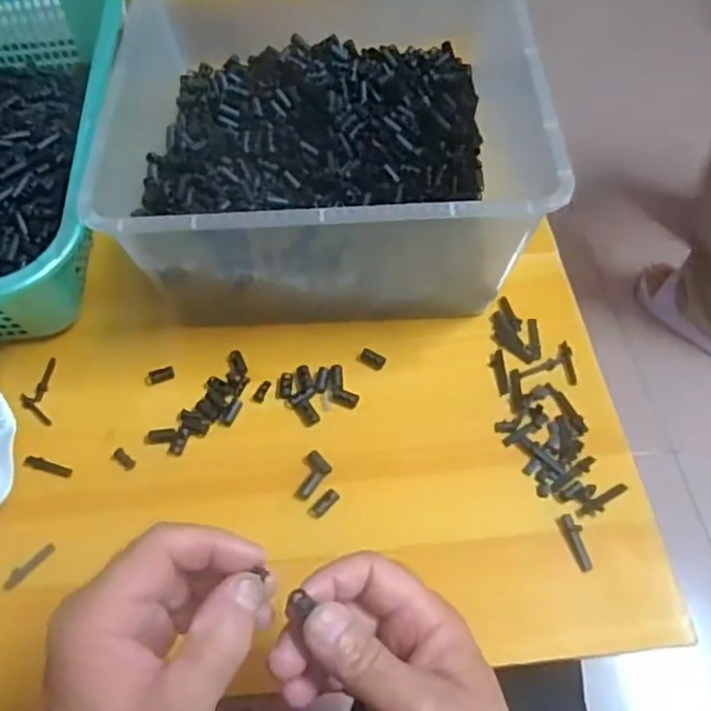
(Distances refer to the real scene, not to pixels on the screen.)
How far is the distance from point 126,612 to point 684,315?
103.7 cm

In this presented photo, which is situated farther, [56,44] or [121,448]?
[56,44]

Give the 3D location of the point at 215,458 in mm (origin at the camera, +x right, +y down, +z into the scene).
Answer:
(-97, 71, 469)

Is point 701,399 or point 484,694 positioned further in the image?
point 701,399

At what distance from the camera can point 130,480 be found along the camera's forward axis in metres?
0.464

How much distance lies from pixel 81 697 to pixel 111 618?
0.029 meters

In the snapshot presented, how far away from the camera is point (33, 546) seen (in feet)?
1.427

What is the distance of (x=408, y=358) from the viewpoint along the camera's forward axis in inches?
20.04

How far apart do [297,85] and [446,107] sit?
128 mm

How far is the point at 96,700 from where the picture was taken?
0.827ft

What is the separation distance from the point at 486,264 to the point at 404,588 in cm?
25.8

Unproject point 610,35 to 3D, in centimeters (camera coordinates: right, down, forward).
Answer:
(53.3, -67.0, 144.9)

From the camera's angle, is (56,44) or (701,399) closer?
(56,44)

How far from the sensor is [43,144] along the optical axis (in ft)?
1.826

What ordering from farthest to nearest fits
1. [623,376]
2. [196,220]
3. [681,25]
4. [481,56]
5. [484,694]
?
[681,25], [623,376], [481,56], [196,220], [484,694]

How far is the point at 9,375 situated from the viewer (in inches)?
19.98

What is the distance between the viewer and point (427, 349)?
51.4cm

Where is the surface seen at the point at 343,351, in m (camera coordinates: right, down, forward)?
(-0.009, -0.003, 0.510)

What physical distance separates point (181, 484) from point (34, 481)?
10.0cm

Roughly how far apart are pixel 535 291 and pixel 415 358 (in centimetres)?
11.1

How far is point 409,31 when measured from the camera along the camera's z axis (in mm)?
604

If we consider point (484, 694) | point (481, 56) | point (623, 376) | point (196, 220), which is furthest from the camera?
point (623, 376)

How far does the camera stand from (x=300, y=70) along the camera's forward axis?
586 millimetres
